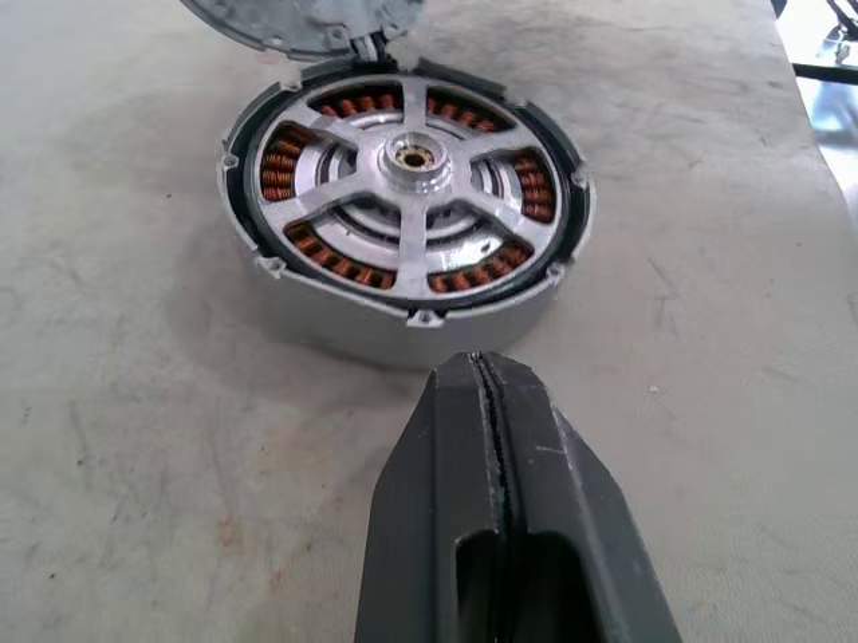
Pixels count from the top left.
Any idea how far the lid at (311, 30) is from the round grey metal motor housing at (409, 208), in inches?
roughly 2.4 in
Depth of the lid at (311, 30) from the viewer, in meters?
roughly 0.140 m
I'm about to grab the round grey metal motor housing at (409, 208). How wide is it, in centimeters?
roughly 8.4 cm
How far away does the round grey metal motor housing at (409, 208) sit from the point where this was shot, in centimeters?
roughly 12.5 cm
